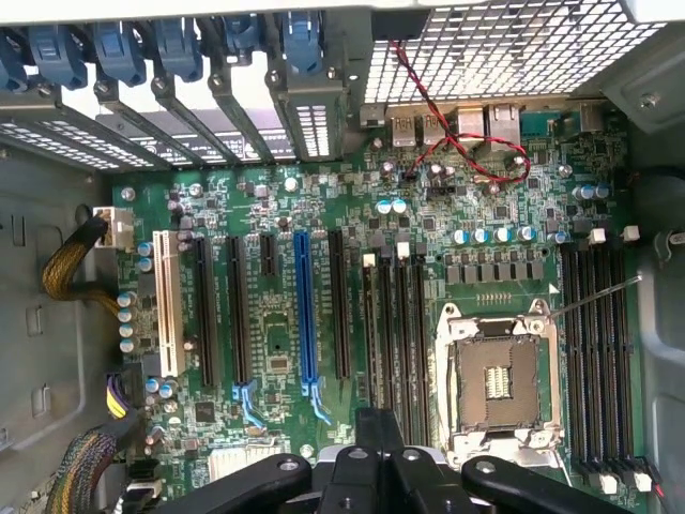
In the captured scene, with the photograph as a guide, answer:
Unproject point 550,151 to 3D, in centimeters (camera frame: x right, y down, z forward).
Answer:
(13.0, -6.9, 26.0)

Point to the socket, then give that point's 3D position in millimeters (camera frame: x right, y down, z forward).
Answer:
(497, 379), at (97, 73, 260)

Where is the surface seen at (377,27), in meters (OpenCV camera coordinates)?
(0.011, -0.070, 0.126)

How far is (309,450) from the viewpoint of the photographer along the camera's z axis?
26.0 centimetres

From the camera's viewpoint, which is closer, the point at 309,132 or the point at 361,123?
the point at 309,132

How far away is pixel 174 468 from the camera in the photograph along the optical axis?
259mm

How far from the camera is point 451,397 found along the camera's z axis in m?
0.260

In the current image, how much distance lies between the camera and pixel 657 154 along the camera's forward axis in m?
0.237

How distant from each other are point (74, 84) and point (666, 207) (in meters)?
0.292

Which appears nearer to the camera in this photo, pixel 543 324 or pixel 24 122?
pixel 24 122

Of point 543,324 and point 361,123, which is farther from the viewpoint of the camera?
point 543,324

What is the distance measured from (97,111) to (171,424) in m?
0.188

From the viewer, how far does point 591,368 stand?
25.8cm

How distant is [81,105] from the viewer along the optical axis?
0.154 meters

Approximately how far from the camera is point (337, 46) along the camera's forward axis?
14.9cm

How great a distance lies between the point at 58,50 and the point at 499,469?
0.584 ft

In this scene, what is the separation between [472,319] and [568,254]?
0.071m

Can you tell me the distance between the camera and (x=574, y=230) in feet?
0.837
